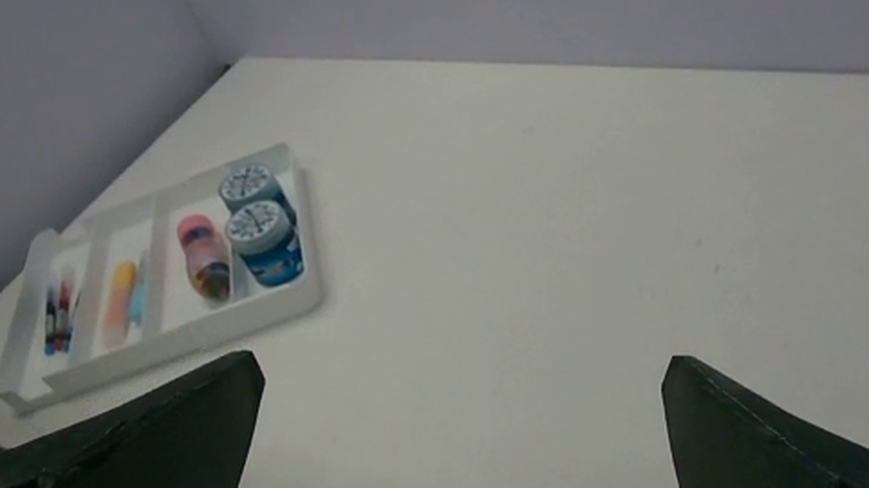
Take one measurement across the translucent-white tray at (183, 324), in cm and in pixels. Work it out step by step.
Actual size ≈ 36.0 cm
Edge pixels: (9, 332), (311, 221)
Size in pixels = sqrt((311 - 9)^2 + (332 - 221)^2) = 322 px
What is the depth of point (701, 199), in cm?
72.0
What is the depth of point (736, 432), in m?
0.106
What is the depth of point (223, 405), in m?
0.130
